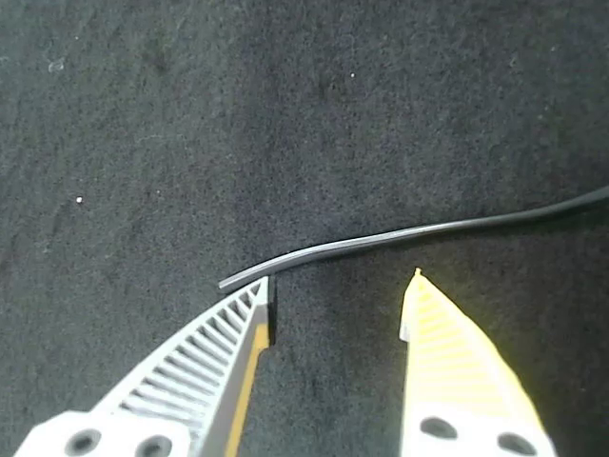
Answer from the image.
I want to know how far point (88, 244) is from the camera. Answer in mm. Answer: roughly 230mm
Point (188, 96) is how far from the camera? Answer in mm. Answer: roughly 212mm
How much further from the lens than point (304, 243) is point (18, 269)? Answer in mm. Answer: roughly 70mm
